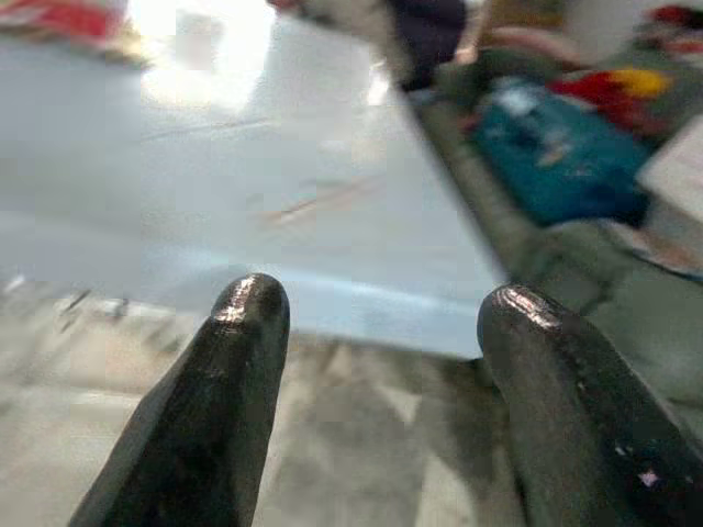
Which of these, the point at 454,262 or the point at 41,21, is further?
the point at 41,21

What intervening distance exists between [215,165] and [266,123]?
10.1 centimetres

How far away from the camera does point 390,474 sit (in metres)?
0.96

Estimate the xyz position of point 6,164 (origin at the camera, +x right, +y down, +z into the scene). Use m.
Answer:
(-0.202, -0.058, 0.256)

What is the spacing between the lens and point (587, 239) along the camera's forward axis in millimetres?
941

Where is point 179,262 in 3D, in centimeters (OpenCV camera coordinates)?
(-9.3, -0.1, 23.4)

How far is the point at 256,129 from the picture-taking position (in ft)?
1.26

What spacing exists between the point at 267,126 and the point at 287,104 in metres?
0.07

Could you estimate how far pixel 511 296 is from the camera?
0.326 feet

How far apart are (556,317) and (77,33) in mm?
486

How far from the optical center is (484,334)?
9.8 cm

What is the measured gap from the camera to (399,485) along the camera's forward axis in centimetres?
94.9

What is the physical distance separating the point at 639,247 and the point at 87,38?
961 millimetres

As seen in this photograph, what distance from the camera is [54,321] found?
975 mm

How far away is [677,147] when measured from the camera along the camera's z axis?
3.220ft

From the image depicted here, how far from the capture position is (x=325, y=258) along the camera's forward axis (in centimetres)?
26.9

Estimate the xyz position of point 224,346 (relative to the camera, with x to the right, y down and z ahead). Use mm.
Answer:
(-21, 13, 71)

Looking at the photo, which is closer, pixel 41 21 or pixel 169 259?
pixel 169 259

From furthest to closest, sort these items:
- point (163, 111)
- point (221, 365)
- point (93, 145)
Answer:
point (163, 111), point (93, 145), point (221, 365)

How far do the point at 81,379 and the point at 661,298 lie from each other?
3.726 ft

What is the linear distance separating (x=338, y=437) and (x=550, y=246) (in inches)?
25.25

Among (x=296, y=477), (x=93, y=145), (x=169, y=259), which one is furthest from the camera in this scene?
(x=296, y=477)

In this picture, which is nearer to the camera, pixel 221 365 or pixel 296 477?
pixel 221 365
